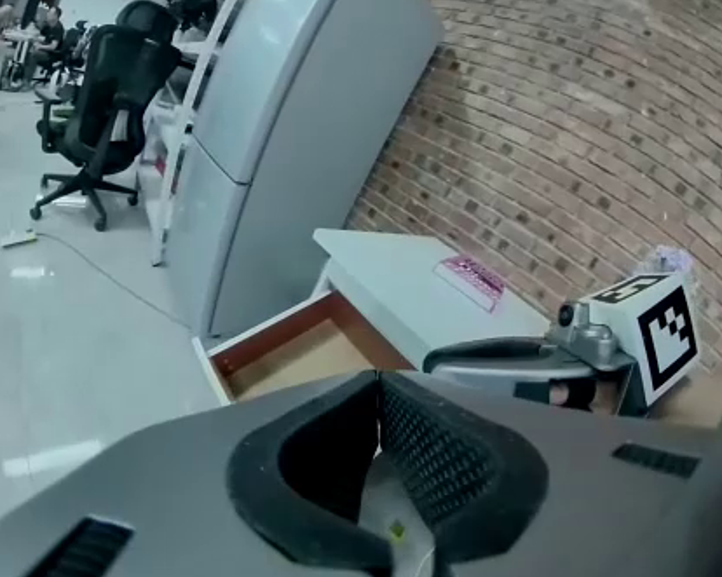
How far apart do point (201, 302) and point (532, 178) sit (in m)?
1.27

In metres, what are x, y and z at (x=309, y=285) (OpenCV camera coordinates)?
(-0.260, -0.015, 1.327)

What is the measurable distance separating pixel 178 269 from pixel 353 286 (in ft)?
3.14

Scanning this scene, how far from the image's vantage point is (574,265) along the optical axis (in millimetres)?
716

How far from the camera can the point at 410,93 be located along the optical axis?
86.8 cm

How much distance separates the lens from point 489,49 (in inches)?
27.70

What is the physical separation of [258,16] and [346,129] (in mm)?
498

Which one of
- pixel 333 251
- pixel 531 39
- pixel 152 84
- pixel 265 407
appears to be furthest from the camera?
pixel 152 84

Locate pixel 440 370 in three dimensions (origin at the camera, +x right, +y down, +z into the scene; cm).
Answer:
(5.5, 5.9, 18.0)

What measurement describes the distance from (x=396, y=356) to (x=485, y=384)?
406 millimetres

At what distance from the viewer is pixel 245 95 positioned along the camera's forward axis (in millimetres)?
619

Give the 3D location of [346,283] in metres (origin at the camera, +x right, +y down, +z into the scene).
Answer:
(-0.030, -0.010, 0.537)

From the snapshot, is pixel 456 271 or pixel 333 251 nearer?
pixel 333 251

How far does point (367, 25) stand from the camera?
1.787ft

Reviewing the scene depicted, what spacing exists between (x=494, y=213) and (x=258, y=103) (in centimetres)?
84.3

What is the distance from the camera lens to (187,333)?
1028 mm

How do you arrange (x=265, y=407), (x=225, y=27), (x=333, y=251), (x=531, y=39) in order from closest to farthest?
1. (x=265, y=407)
2. (x=333, y=251)
3. (x=531, y=39)
4. (x=225, y=27)

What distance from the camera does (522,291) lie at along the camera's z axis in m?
0.83

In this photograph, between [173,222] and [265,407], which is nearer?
[265,407]

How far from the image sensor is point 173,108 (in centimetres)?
132.5

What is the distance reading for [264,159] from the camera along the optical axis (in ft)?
2.24

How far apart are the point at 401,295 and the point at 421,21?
0.97m

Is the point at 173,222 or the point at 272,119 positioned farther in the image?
the point at 173,222
